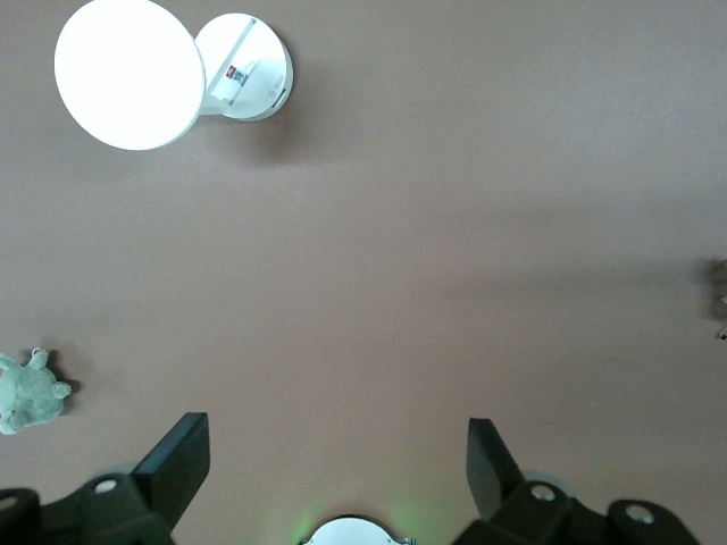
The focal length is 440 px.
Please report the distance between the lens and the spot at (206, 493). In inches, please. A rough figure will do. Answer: 28 in
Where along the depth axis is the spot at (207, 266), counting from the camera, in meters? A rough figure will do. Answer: 0.62 m
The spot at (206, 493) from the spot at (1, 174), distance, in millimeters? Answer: 557 mm
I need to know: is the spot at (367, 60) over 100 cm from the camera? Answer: no
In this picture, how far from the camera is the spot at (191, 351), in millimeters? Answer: 649 mm
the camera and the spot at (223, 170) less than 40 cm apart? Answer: no
